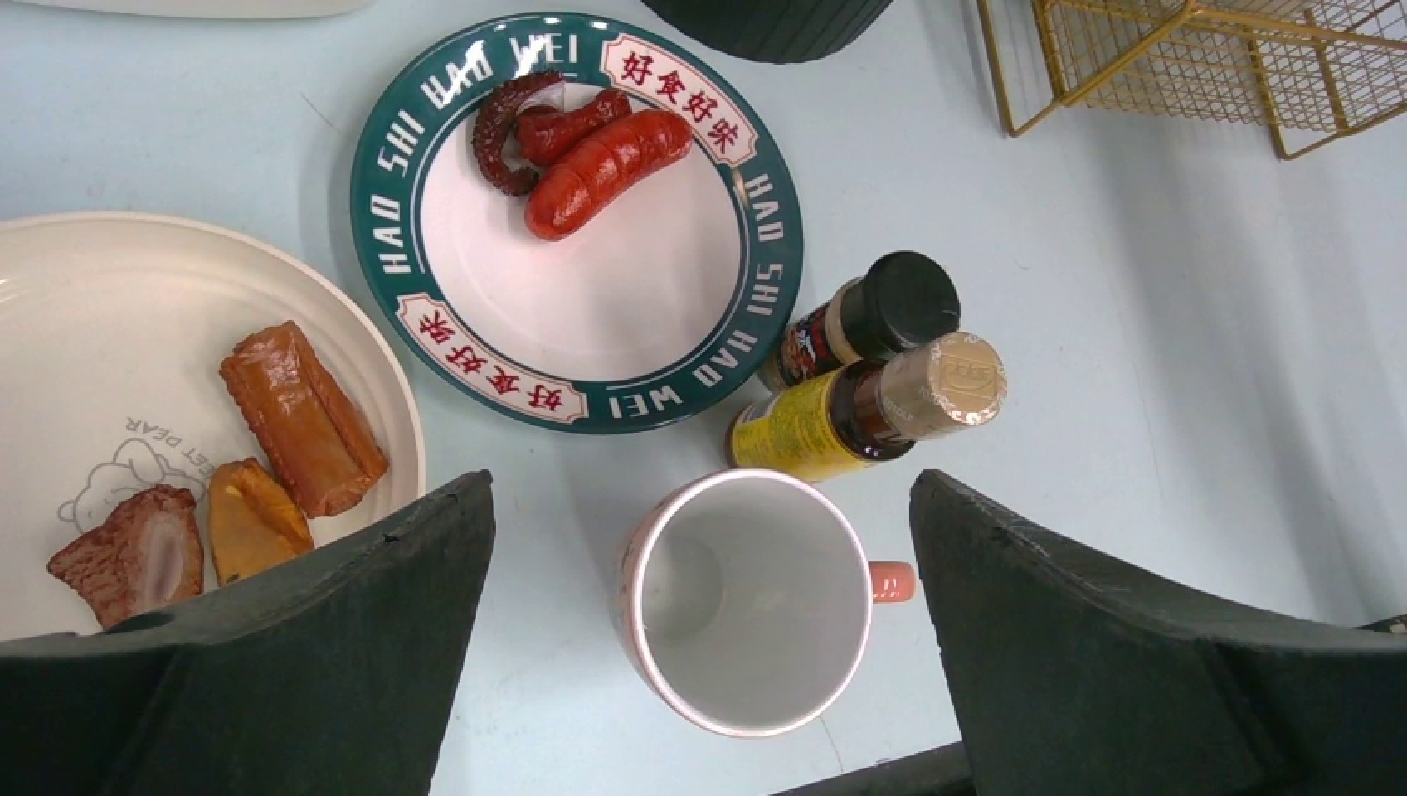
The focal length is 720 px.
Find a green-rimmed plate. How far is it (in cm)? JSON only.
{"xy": [598, 330], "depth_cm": 32.4}
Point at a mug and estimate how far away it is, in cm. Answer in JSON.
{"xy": [749, 592], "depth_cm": 29.5}
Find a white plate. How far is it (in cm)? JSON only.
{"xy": [133, 291], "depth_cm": 26.5}
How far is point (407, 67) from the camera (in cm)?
30.3
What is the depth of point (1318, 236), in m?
0.516
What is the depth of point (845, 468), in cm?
26.1
